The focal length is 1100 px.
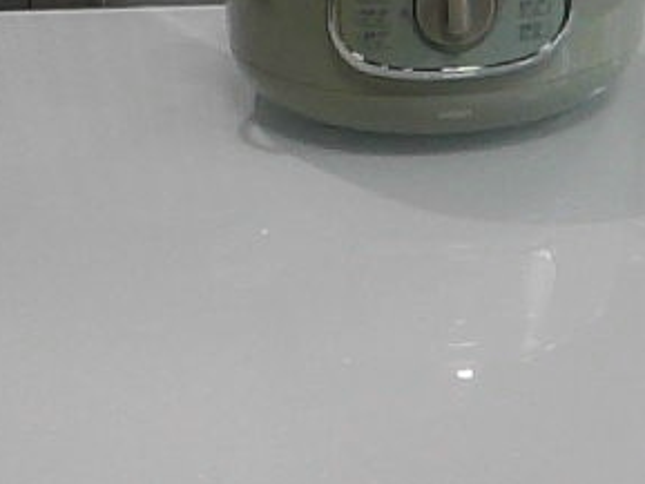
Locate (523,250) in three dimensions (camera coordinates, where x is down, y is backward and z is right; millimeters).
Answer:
(4, -500, 92)

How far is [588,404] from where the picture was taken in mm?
396

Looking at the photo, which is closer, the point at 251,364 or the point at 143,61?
the point at 251,364

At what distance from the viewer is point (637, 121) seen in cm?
62.6

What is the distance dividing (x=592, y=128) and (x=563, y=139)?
2.2 cm

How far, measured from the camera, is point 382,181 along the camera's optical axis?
57.4cm

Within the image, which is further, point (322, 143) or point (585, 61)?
point (322, 143)

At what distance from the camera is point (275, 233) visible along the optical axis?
1.744 ft

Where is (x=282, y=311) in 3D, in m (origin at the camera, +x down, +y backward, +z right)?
(0.029, -0.467, -0.017)

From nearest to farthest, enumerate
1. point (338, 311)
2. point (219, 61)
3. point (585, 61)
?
point (338, 311)
point (585, 61)
point (219, 61)

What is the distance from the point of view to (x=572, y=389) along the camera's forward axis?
405mm

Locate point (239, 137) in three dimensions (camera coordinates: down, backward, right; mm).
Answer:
(-60, -640, -47)

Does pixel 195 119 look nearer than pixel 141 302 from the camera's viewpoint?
No

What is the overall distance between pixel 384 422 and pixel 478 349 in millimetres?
59

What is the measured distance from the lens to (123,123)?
0.668 m

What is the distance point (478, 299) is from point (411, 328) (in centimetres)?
3.6

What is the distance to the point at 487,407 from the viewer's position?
0.399m

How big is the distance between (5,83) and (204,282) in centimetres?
31.3

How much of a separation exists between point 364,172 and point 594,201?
123 millimetres

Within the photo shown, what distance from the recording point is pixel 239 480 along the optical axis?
14.71 inches

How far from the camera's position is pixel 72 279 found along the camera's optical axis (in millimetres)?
505

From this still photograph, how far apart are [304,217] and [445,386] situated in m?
0.158

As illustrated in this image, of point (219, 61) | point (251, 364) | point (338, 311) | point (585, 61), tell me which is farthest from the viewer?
point (219, 61)
